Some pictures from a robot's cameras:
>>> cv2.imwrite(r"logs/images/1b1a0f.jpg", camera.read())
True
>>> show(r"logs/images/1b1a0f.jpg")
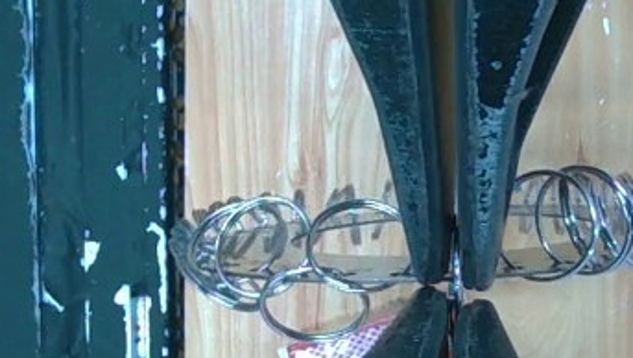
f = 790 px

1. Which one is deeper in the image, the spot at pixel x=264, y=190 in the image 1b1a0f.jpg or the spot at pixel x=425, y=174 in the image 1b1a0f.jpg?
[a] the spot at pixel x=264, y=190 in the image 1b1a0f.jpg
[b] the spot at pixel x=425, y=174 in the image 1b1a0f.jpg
[a]
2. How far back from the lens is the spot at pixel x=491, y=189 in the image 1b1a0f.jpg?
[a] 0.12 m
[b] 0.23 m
[a]
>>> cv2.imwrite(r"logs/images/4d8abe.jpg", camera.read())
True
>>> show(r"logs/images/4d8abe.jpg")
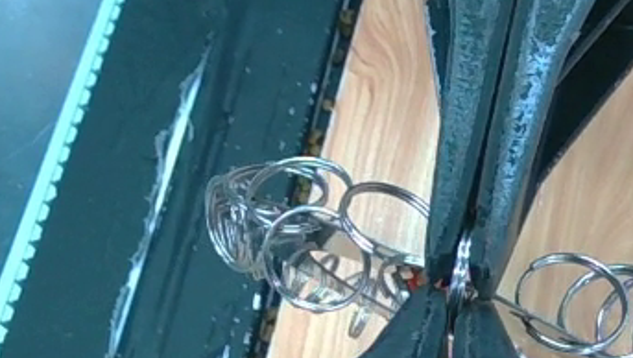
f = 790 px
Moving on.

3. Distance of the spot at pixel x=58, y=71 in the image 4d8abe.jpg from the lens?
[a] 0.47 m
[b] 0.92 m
[a]
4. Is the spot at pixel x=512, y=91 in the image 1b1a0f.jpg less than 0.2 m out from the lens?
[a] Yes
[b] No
[a]
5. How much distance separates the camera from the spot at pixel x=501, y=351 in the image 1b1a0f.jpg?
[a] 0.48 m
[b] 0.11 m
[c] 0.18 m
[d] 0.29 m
[b]
